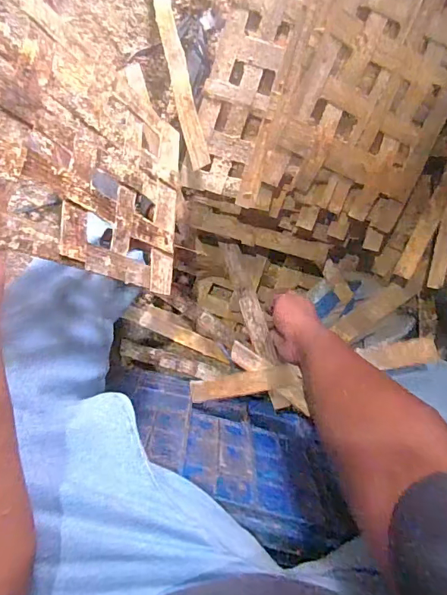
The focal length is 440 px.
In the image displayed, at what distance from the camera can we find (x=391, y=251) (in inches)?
29.53

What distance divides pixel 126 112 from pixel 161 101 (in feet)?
0.892

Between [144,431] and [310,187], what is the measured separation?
1.356 ft

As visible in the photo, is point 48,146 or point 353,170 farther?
point 353,170

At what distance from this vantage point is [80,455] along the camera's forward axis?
1.339ft

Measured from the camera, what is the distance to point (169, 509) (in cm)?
45.3

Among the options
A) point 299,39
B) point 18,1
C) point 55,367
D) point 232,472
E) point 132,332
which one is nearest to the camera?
point 18,1

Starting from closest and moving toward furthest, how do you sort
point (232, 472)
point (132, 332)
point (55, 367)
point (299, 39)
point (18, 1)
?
point (18, 1) < point (55, 367) < point (299, 39) < point (232, 472) < point (132, 332)

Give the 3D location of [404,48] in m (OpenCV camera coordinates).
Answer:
(0.245, -0.338, 0.543)

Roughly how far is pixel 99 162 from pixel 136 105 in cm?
10.2

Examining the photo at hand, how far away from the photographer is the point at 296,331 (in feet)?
1.979

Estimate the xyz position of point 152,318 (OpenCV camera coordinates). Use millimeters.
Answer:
(-124, 31, 769)

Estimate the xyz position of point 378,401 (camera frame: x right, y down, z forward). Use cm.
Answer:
(14.5, 9.3, 43.0)

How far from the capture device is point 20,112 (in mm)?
332

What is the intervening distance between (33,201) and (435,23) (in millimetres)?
562

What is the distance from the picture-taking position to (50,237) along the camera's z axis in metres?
0.370

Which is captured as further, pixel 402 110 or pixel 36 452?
pixel 402 110

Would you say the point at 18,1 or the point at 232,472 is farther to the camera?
the point at 232,472

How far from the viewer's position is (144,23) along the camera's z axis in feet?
2.235

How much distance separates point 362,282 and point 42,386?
1.668 ft

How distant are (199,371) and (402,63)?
0.589 metres

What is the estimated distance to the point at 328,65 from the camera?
1.726 feet

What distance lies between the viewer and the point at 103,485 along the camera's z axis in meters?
0.413
